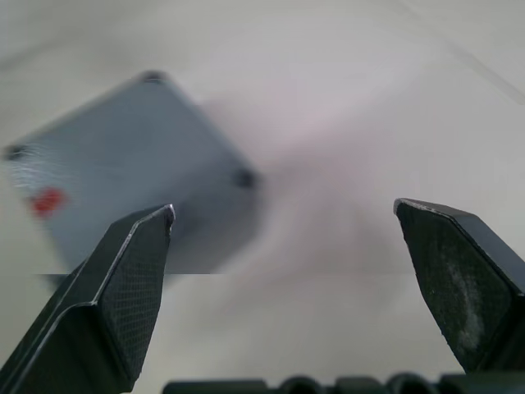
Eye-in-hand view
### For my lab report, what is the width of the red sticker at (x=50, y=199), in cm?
In reality, the red sticker at (x=50, y=199) is 1.2 cm wide.

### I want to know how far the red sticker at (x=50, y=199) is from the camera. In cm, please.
In camera coordinates, the red sticker at (x=50, y=199) has a depth of 12.0 cm.

